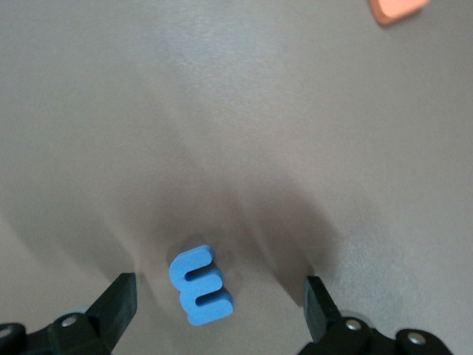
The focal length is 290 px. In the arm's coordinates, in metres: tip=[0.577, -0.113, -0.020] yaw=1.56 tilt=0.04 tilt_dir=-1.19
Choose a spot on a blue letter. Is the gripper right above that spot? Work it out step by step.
Blue letter: at (199, 287)
Spot straight below the gripper: (220, 289)
Gap right in the image ≈ -0.008 m
Gap up in the image ≈ 0.011 m
Image right, in the arm's axes = (cos(yaw), sin(yaw)) = (cos(1.56), sin(1.56)) = (0.011, 1.000)
Image up, in the arm's axes = (-sin(yaw), cos(yaw)) = (-1.000, 0.011)
Move = gap right × image right + gap up × image up = -0.008 × (0.011, 1.000) + 0.011 × (-1.000, 0.011) = (-0.011, -0.008) m
Target = tip + move = (0.577, -0.113) + (-0.011, -0.008) = (0.566, -0.121) m
Length of the move = √((-0.011)² + (-0.008)²) = 0.014 m
Lined up (within 0.02 m)? 0.014 < 0.02, so yes
